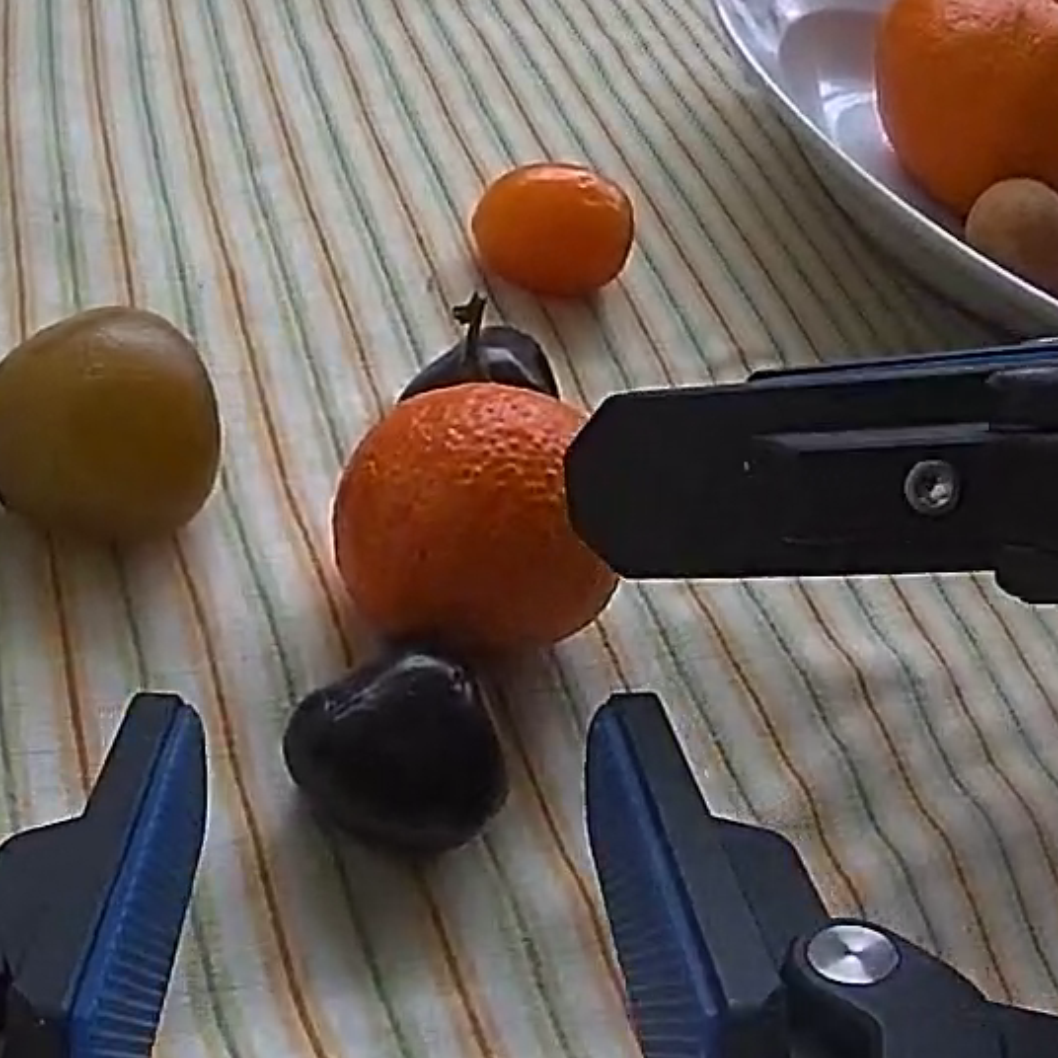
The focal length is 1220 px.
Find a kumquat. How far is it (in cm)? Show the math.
Pixel: (551, 231)
Opposite edges: (468, 233), (634, 233)
Size in pixels = 634 − 468 = 166 px
Real size ≈ 3.0 cm
Distance from the camera = focal length × real size ÷ size in pixels = 1220 × 3.0 ÷ 166 = 22.0 cm
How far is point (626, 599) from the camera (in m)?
0.176
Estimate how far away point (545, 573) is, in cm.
14.3
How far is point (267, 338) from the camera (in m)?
0.201
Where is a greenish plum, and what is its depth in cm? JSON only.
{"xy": [101, 423], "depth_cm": 15.0}
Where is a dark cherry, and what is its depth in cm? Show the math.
Pixel: (393, 749)
Opposite edges: (309, 806), (493, 715)
Size in pixels = √((493 − 309)² + (806 − 715)²) = 205 px
Real size ≈ 2.3 cm
Distance from the camera = focal length × real size ÷ size in pixels = 1220 × 2.3 ÷ 205 = 13.7 cm
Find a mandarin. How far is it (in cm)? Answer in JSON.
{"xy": [472, 512], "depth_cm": 14.2}
